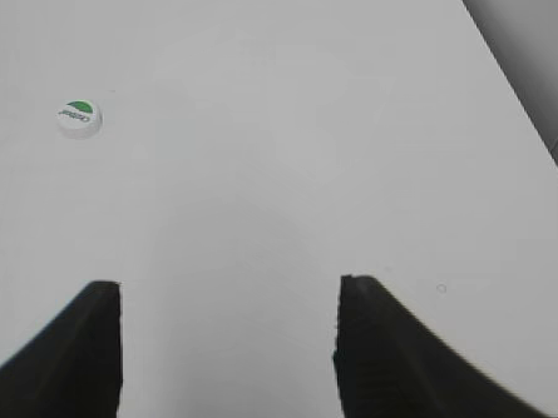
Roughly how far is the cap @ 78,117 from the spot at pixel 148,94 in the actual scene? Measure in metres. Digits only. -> 0.058
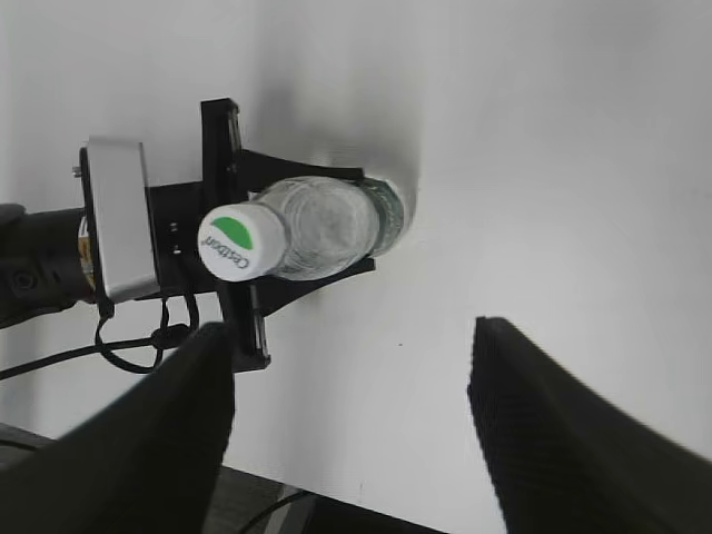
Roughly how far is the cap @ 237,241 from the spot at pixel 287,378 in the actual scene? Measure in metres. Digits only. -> 0.227
